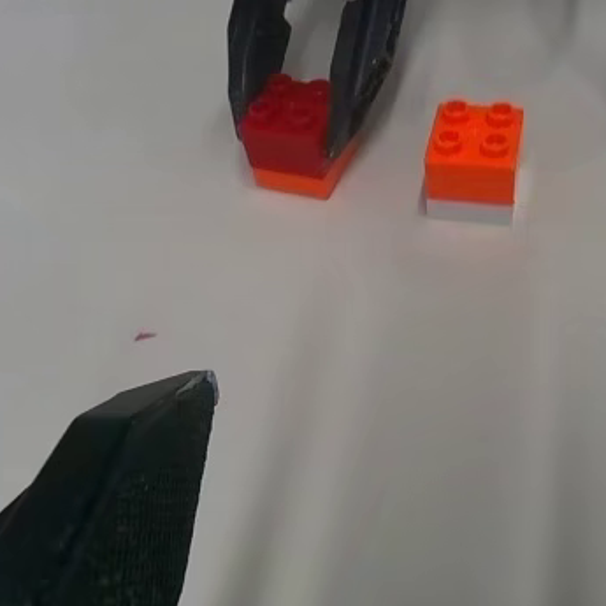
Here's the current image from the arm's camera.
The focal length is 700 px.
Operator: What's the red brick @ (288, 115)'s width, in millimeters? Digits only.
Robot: 30
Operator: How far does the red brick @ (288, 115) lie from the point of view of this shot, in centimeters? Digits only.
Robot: 24.3
